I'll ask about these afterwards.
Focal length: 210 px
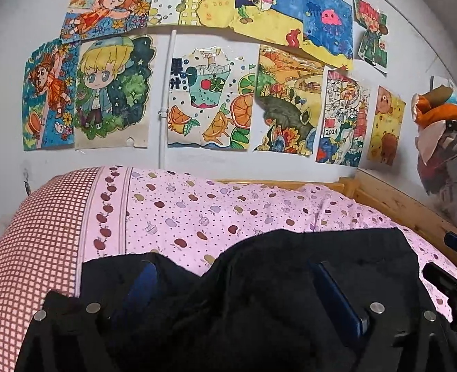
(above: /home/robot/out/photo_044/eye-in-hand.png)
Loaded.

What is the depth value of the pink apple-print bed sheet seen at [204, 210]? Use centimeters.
Approx. 40.7 centimetres
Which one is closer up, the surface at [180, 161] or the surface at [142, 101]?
The surface at [142, 101]
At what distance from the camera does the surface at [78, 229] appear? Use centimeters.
Approx. 25.2 centimetres
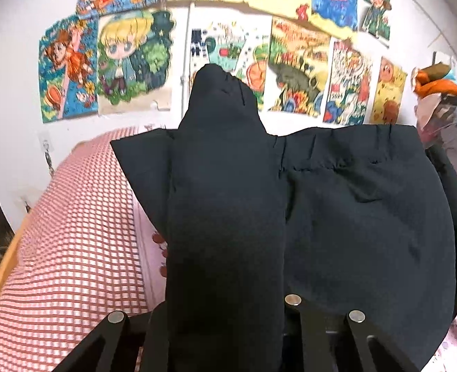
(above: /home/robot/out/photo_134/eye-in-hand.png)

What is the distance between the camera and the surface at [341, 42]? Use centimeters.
Approx. 62.2 centimetres
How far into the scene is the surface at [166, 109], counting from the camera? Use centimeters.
Approx. 62.7 centimetres
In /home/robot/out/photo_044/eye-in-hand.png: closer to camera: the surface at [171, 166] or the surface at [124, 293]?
The surface at [124, 293]
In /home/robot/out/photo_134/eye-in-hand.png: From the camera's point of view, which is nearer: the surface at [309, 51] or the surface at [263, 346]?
The surface at [263, 346]
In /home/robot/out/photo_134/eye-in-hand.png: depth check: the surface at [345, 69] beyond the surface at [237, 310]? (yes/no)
Yes
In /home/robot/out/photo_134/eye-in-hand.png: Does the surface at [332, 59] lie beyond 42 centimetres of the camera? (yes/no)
Yes
